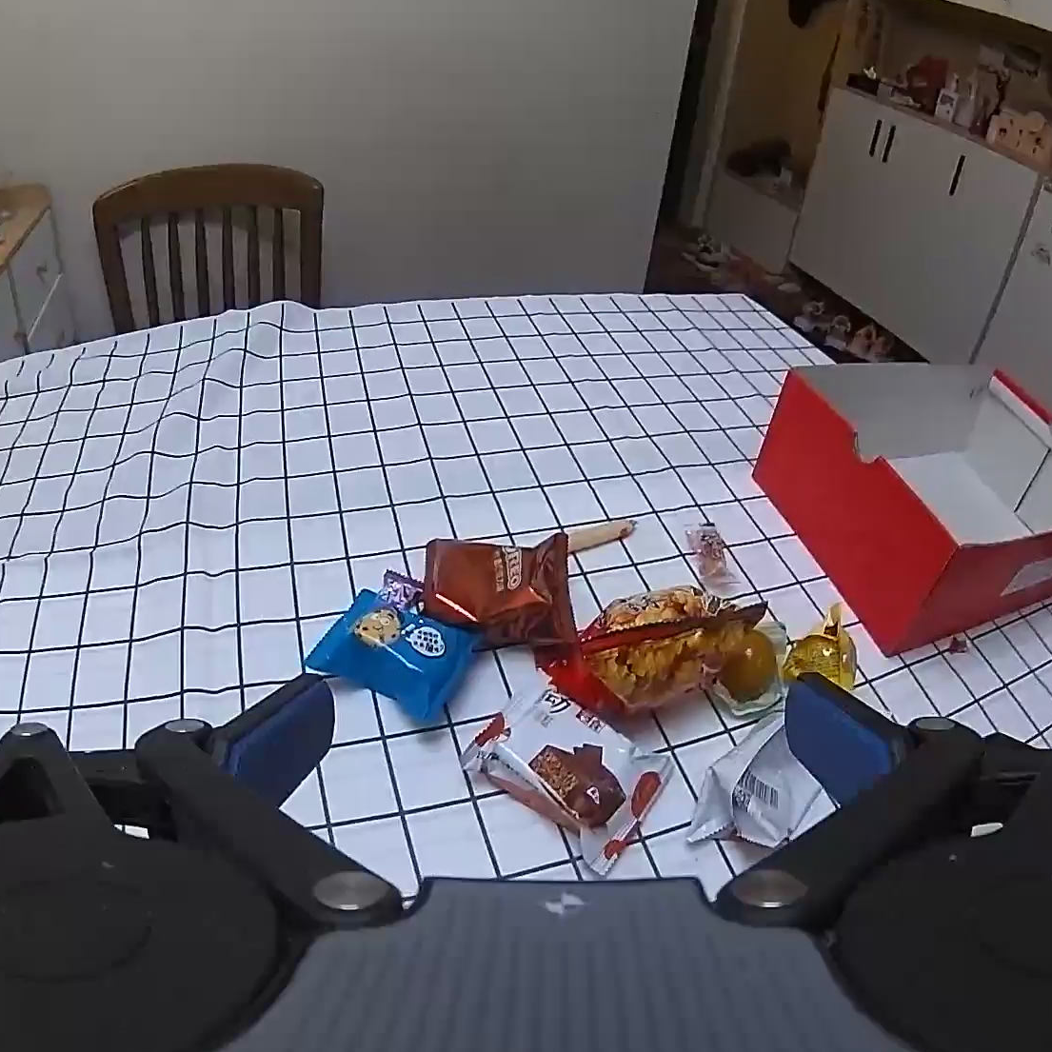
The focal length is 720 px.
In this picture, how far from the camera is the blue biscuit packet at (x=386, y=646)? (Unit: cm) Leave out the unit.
35.6
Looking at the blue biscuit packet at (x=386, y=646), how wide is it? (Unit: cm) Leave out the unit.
4.9
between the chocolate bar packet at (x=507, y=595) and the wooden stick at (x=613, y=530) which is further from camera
wooden stick
